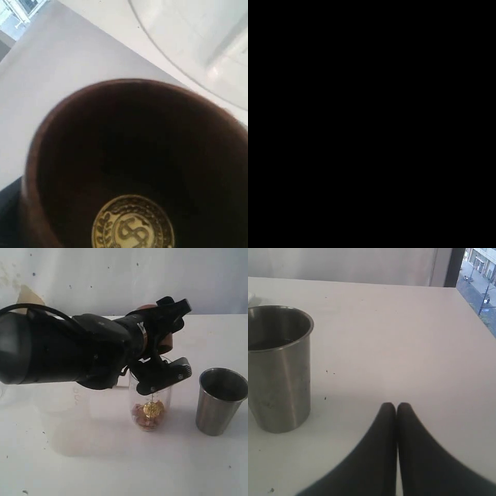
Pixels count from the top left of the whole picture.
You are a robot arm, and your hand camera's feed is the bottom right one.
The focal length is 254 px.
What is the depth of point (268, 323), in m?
0.290
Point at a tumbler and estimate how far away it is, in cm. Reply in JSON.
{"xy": [269, 367], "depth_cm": 23.6}
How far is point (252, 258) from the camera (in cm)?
76.1
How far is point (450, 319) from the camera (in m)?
0.581
